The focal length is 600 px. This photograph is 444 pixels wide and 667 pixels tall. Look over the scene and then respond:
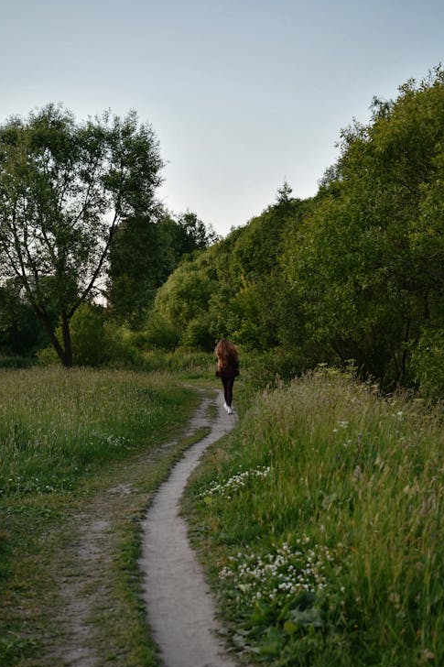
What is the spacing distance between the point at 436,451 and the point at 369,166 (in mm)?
12435

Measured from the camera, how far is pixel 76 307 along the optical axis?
94.3 feet

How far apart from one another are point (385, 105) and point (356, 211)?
15708 mm

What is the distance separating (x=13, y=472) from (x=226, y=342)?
9.27 m

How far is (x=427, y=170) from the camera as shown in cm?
1789

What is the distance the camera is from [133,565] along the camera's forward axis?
660 centimetres

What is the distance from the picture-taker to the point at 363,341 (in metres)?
19.9

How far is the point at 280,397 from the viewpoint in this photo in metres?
11.6

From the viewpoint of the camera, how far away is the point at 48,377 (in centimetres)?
2066

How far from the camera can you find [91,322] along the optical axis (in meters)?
32.1

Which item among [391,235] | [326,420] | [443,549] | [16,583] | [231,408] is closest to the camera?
[443,549]

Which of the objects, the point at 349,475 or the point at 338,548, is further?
the point at 349,475

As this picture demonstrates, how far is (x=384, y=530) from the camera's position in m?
5.58

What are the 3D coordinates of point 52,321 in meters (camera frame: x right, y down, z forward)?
(-11.33, -0.83, 39.97)

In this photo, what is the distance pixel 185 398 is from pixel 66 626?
16853mm

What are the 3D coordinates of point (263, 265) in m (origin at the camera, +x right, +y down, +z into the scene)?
(3.30, -5.47, 47.95)

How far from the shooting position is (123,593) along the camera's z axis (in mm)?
5865

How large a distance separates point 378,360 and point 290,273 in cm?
438

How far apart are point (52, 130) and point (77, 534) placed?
23.8m

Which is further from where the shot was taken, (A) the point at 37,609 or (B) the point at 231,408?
(B) the point at 231,408

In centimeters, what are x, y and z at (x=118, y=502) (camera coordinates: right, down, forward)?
(-159, 260, 921)

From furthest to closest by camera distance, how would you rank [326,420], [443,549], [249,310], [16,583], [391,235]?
[249,310] > [391,235] > [326,420] > [16,583] > [443,549]
